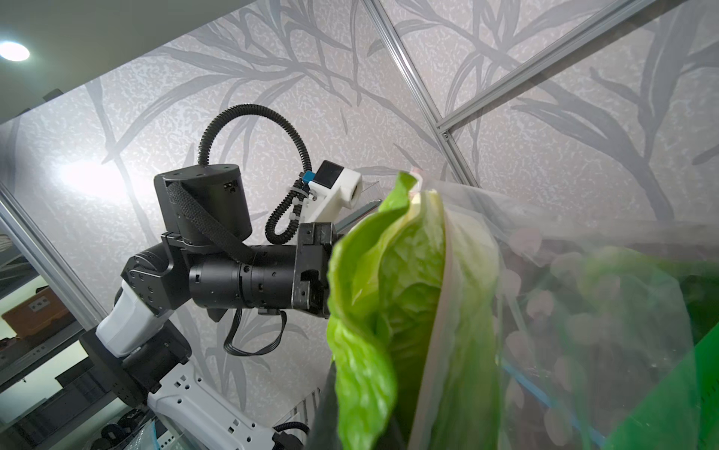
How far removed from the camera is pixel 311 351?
2.387 ft

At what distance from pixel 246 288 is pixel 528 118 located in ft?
2.22

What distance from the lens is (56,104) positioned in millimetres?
584

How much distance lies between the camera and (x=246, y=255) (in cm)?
22.2

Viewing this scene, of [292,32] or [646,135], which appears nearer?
[646,135]

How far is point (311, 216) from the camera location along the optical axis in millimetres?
261

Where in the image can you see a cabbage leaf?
(361,350)

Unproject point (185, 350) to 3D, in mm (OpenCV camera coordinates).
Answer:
(-271, 188, 414)

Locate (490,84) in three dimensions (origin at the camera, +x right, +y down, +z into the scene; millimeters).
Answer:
(338, -322, 612)

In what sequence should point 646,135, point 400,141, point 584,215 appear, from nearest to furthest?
point 646,135 → point 584,215 → point 400,141

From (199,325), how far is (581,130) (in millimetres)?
973

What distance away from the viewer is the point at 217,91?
66.9 centimetres

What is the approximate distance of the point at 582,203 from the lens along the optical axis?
0.58m

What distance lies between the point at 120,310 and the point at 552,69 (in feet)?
2.60

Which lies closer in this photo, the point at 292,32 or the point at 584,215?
the point at 584,215

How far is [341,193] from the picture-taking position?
25.8cm

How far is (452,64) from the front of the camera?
66.6 cm

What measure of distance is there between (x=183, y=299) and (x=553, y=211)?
0.80 meters
